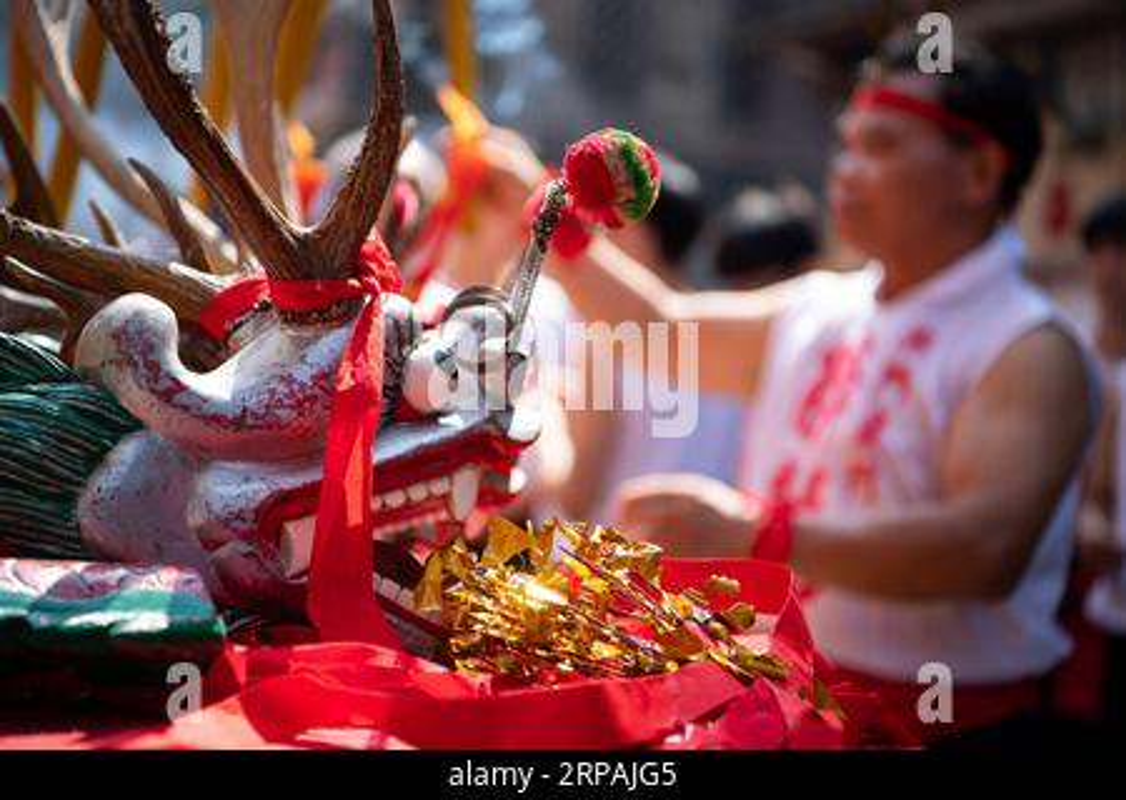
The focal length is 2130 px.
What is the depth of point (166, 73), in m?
1.467
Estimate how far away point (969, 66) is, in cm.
254.2
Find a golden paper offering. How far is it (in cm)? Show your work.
Location: (579, 608)
Opposite edges: (421, 583), (784, 663)
Span in the image = sqrt((784 - 421)^2 + (663 - 583)^2) = 372 px
Actual span: about 25.7 cm
Distance from the camera = focal length * actual span / span in the image = 2130 * 25.7 / 372 = 147.2 cm
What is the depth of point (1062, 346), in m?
2.422
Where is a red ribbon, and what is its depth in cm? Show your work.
Location: (346, 441)
Opposite edges: (321, 281), (356, 636)
Span in the image = sqrt((356 - 321)^2 + (636 - 281)^2) = 357 px
Actual span: about 24.5 cm
Distance from the camera = focal length * actual span / span in the image = 2130 * 24.5 / 357 = 146.2 cm
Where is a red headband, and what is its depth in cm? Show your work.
Location: (919, 111)
Opposite edges: (857, 91), (999, 143)
Span in the image = sqrt((999 - 857)^2 + (143 - 91)^2) = 151 px
Actual span: about 18.0 cm
Distance from the camera = focal length * actual span / span in the image = 2130 * 18.0 / 151 = 253.9 cm
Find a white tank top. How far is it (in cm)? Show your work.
Location: (889, 451)
Opposite edges: (874, 266), (959, 681)
Span in the image = sqrt((959 - 874)^2 + (681 - 266)^2) = 424 px
Actual span: about 50.3 cm
Distance from the camera = focal length * actual span / span in the image = 2130 * 50.3 / 424 = 252.7 cm
